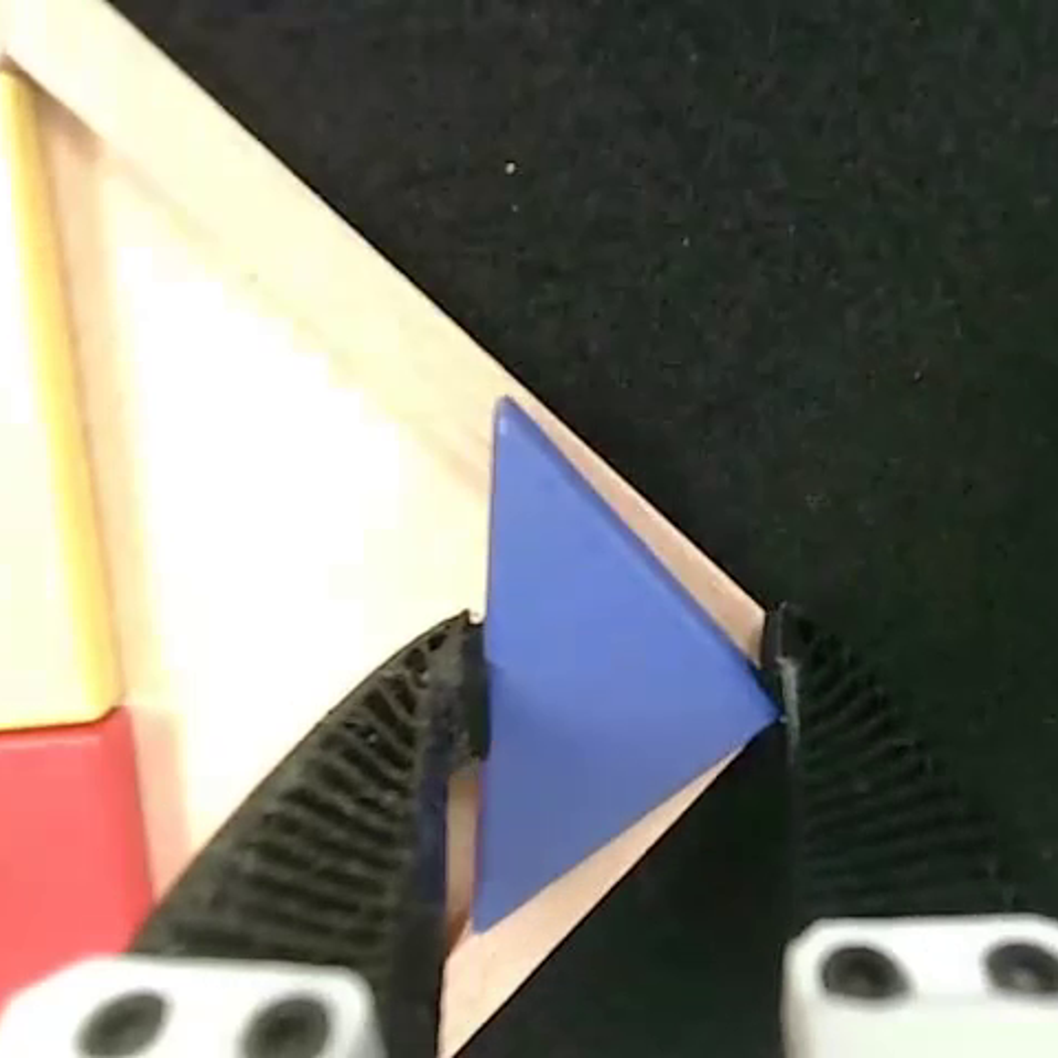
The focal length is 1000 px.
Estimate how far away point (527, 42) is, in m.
0.12
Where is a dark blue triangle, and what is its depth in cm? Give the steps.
Position in the image: (580, 653)
Opposite edges: (486, 665), (755, 675)
Apparent size = sqrt((755 - 486)^2 + (675 - 665)^2) = 269 px
Actual size ≈ 3.2 cm
Distance = focal length * actual size / apparent size = 1000 * 3.2 / 269 = 11.9 cm
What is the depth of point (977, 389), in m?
0.14
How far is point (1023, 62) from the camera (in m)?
0.13
